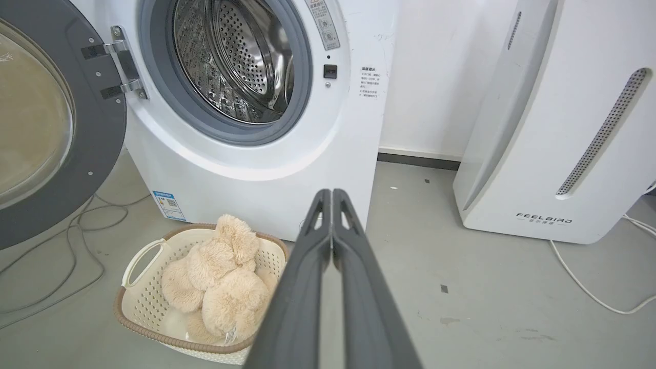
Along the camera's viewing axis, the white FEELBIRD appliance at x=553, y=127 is 517 millimetres out.
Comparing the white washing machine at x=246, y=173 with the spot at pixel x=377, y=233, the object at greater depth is the spot at pixel x=377, y=233.
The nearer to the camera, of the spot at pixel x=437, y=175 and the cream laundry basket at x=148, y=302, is the cream laundry basket at x=148, y=302.
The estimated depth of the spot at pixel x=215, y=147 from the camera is 578 millimetres.
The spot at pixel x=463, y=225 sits 792 millimetres from the camera.
